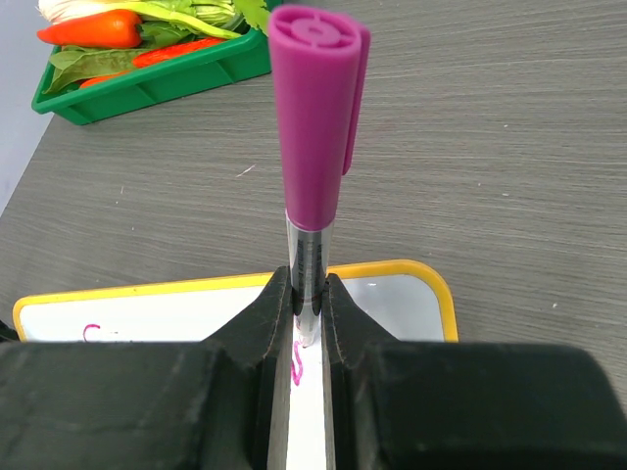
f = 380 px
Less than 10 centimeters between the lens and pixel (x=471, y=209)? Nope.
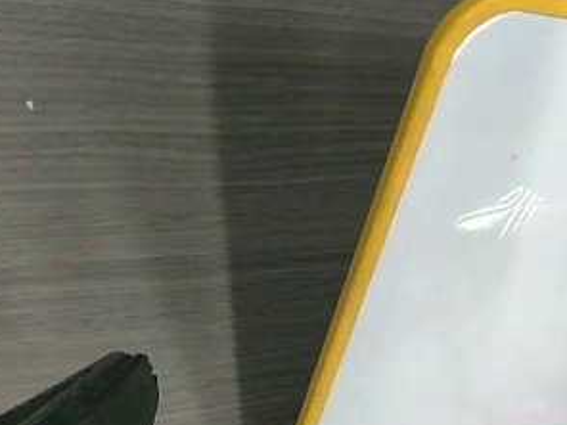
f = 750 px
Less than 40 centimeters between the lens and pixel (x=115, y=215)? Yep.
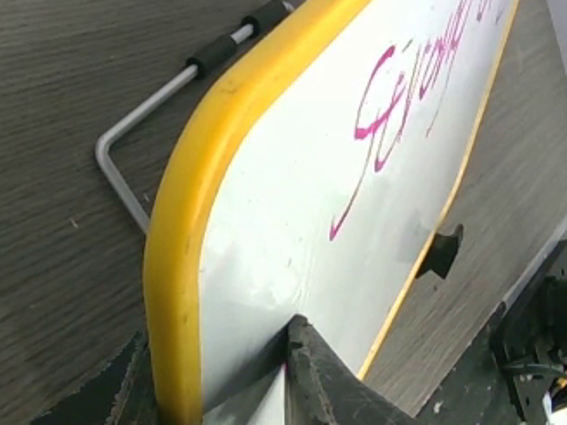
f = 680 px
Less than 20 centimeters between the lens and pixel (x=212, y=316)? Yep.
